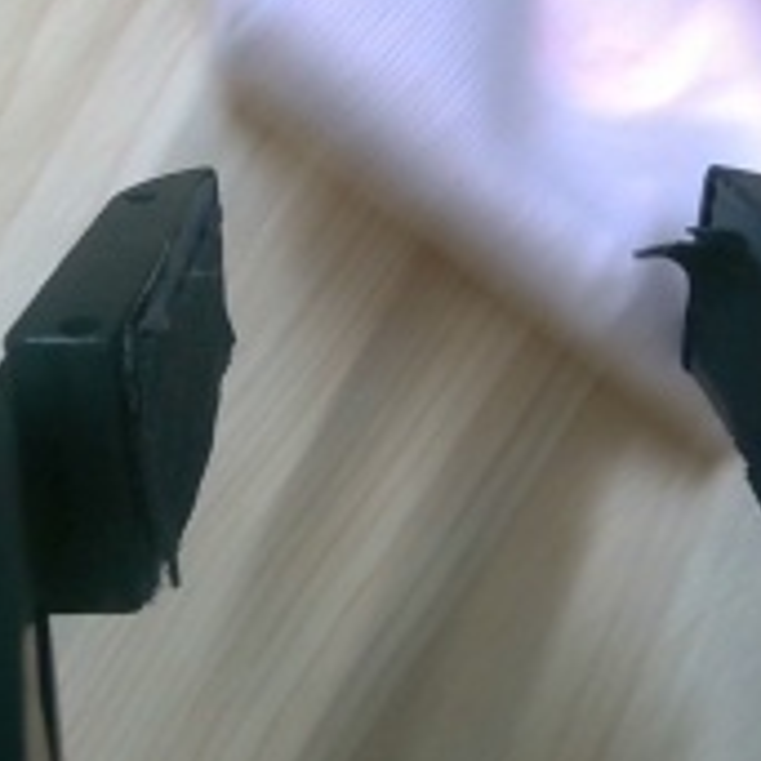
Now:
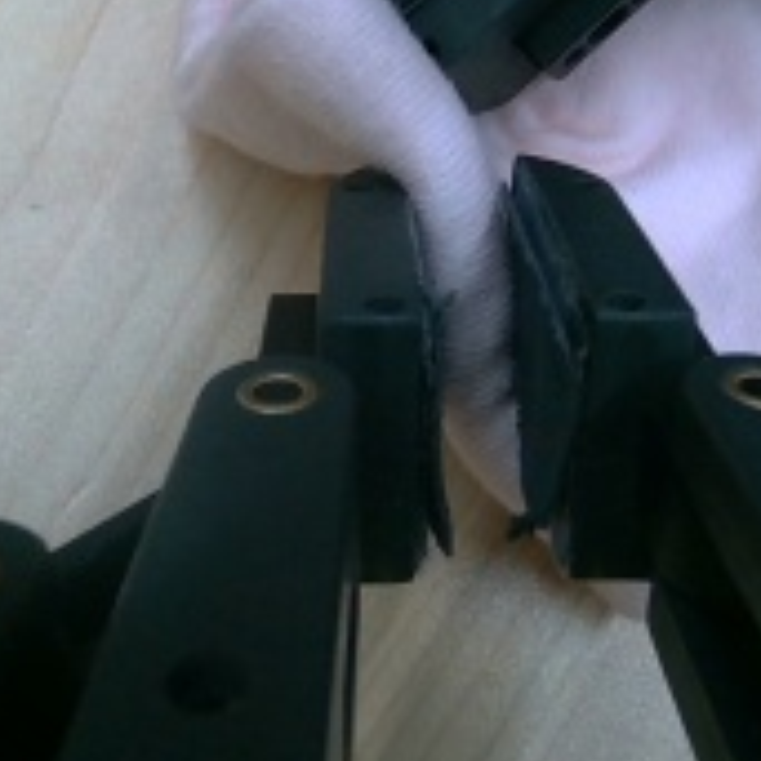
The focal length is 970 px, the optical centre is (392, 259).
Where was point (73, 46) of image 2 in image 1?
[29, 24]
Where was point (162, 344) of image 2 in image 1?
hidden
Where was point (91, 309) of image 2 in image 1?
[43, 250]
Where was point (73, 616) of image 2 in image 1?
on the gripper
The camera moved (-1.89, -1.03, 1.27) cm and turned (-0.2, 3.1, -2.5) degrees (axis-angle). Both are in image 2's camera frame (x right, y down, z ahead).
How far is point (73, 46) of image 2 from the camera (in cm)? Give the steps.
Match in image 1: (29, 24)
Lens distortion: small
With the camera's turn undone = (29, 24) rotated by (0.2, -3.1, 2.5) degrees = (-21, -2)
Disparity in x = -21 − 73 = -94 px
Pixels from centre = -21 − 392 = -413 px
Depth = (focal length × move right − pixels from centre × move ahead) ÷ disparity = (970 × (-1.89) − (-413) × 1.27) ÷ (-94) = (-1833.3 − (-524.51)) ÷ (-94) = -1308.79 ÷ (-94) = 13.9 cm
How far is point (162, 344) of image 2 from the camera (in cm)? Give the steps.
Match in image 1: hidden, so can't triangulate
Depth by eye ≈ 12.1 cm
